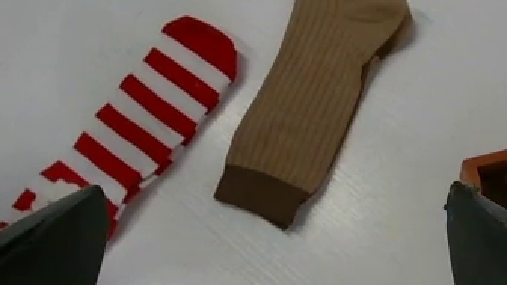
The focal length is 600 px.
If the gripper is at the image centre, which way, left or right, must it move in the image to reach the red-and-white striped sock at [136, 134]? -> Left
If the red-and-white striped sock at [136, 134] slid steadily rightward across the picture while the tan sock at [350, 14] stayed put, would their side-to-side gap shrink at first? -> Yes
